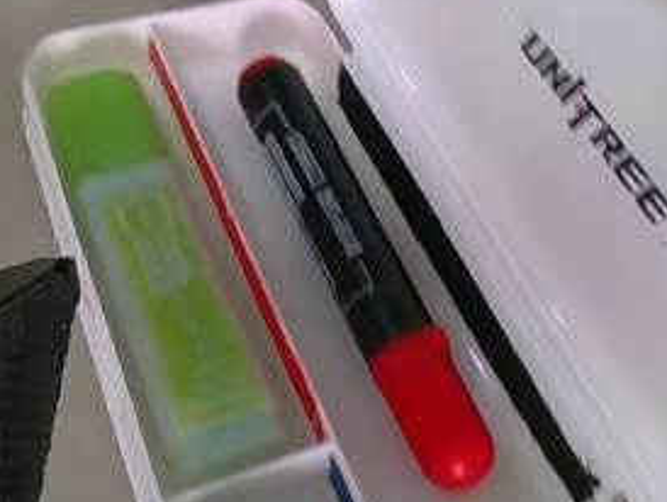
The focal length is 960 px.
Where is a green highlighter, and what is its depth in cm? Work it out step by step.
Position in the image: (215, 415)
Edge pixels: (107, 290), (202, 253)
Span in pixels = √((202 - 107)² + (290 - 253)²) = 102 px
Actual span ≈ 2.4 cm
Depth = focal length × actual span / span in pixels = 960 × 2.4 / 102 = 22.6 cm
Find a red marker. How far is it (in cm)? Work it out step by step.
Position in the image: (405, 349)
Edge pixels: (332, 288), (396, 257)
Span in pixels = √((396 - 332)² + (288 - 257)²) = 71 px
Actual span ≈ 1.7 cm
Depth = focal length × actual span / span in pixels = 960 × 1.7 / 71 = 23.0 cm
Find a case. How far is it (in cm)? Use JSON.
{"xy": [600, 106], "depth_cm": 20.4}
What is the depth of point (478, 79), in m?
0.240
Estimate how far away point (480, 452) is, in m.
0.208
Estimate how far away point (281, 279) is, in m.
0.244
